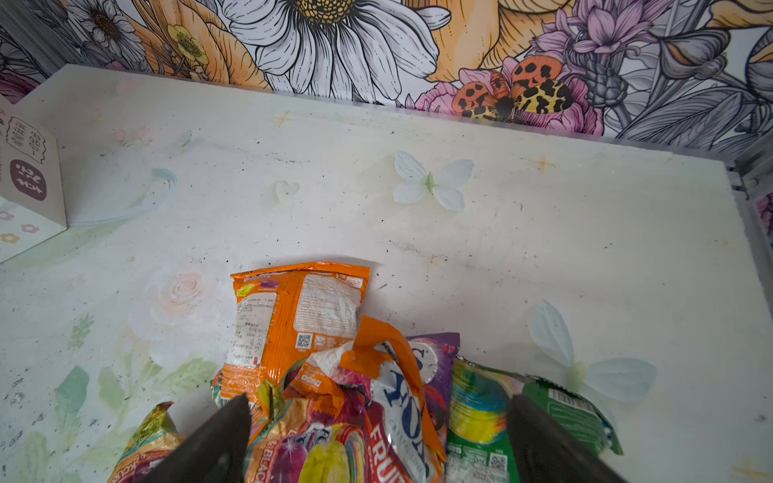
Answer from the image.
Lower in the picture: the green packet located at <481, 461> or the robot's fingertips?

The green packet located at <481, 461>

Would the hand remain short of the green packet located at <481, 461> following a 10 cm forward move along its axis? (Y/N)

N

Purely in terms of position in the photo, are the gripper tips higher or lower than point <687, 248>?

Lower

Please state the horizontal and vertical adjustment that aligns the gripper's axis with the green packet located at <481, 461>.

Right 7.2 cm and down 11.3 cm

